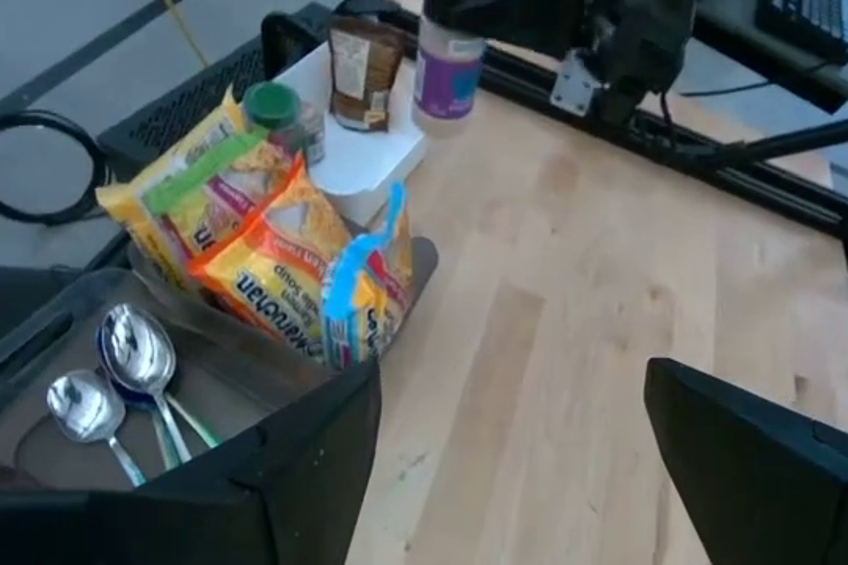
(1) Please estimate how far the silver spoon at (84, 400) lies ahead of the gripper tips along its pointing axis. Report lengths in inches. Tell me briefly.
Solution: Still 7.9in.
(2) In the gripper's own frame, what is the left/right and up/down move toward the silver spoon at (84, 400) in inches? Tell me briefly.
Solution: The offset is 10.7in to the left and 5.3in down.
